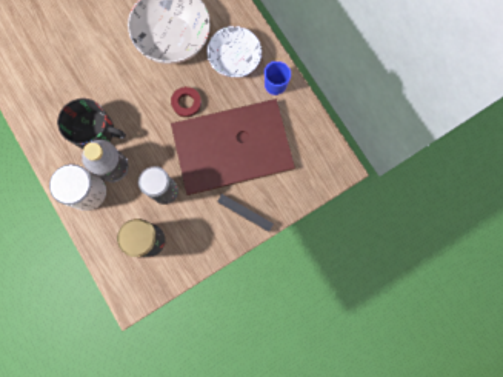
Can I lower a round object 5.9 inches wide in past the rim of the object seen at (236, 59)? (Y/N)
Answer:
N.
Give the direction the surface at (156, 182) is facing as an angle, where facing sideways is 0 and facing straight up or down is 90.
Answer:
89°.
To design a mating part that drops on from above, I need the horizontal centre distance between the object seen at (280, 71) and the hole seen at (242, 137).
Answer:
5.4 inches.
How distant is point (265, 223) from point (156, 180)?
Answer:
9.2 inches.
